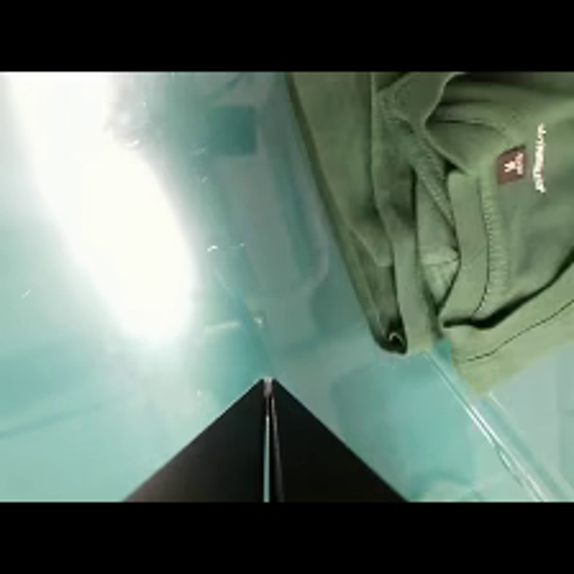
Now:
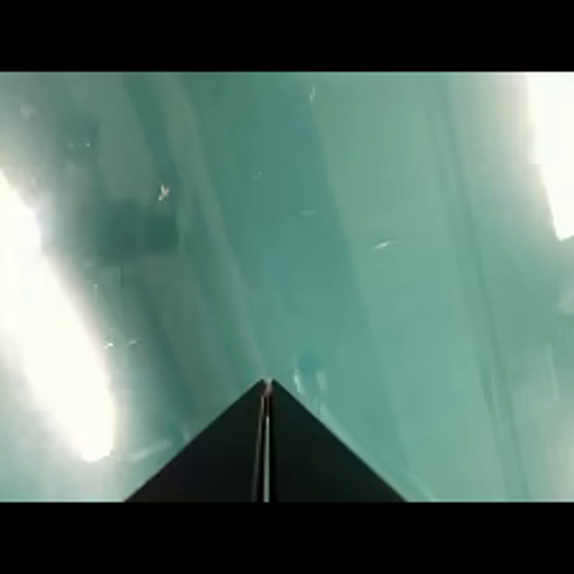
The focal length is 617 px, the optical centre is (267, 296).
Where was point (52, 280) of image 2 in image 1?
[151, 175]
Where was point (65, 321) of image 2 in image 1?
[163, 222]
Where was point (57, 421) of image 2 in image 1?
[148, 327]
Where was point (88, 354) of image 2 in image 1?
[185, 260]
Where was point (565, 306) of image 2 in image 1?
out of view
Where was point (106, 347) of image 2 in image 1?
[205, 254]
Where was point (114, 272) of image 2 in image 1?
[220, 171]
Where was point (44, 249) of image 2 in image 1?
[145, 139]
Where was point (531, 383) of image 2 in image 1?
out of view
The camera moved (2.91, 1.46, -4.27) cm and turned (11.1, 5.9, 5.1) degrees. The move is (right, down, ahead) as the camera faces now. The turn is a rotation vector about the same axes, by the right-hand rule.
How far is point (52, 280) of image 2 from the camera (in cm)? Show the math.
Match in image 1: (151, 175)
Lens distortion: small
Corrected for the turn = (151, 175) rotated by (-11.1, -5.9, -5.1) degrees = (81, 308)
Disparity in x = 81 − 52 = 29 px
Pixels from centre = 81 − 267 = -186 px
Depth = (focal length × move right − pixels from centre × move ahead) / disparity = (617 × 2.91 − (-186) × (-4.27)) / 29 = (1795.47 − 794.22) / 29 = 1001.25 / 29 = 34.5 cm
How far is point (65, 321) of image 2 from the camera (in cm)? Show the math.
Match in image 1: (163, 222)
Lens distortion: small
Corrected for the turn = (163, 222) rotated by (-11.1, -5.9, -5.1) degrees = (96, 354)
Disparity in y = 354 − 321 = 33 px
Pixels from centre = 354 − 296 = 58 px
Depth = (focal length × move down − pixels from centre × move ahead) / disparity = (617 × 1.46 − 58 × (-4.27)) / 33 = (900.82 − (-247.66)) / 33 = 1148.48 / 33 = 34.8 cm
